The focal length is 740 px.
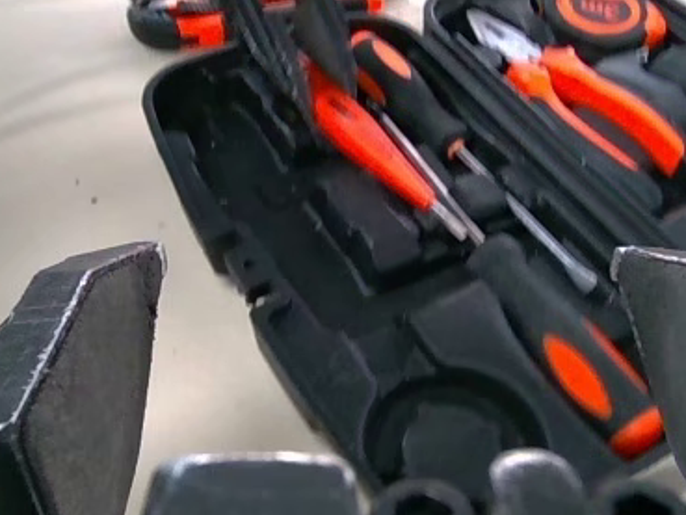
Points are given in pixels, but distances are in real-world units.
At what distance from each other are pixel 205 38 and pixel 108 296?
1.032 ft

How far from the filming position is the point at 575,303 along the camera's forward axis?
0.884 feet

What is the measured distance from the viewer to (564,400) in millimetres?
238

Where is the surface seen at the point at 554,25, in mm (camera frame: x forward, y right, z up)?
(371, 108, 118)

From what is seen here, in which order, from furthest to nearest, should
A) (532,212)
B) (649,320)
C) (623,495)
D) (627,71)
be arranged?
(627,71) > (532,212) > (649,320) > (623,495)

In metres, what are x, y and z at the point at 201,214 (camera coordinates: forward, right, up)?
(0.275, -0.053, 0.016)

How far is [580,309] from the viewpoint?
0.27 meters

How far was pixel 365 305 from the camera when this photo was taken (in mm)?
271

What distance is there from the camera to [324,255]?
0.935 ft

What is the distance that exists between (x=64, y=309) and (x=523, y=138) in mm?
268

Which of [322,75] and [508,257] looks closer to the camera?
[508,257]

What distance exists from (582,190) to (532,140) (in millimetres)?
34

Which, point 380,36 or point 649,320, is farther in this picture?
point 380,36

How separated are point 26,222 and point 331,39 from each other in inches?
5.77

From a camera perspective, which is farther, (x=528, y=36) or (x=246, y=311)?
(x=528, y=36)

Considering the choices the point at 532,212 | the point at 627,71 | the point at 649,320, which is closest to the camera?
the point at 649,320

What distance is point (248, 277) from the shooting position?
258 millimetres

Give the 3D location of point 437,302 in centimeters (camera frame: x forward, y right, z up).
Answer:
(26.2, 3.4, -1.6)

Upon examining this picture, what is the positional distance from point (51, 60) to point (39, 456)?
348 mm

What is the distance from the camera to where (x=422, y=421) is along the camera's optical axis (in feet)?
0.77

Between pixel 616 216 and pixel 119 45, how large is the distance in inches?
10.08

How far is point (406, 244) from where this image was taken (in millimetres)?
279

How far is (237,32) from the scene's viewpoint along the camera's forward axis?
1.106 feet
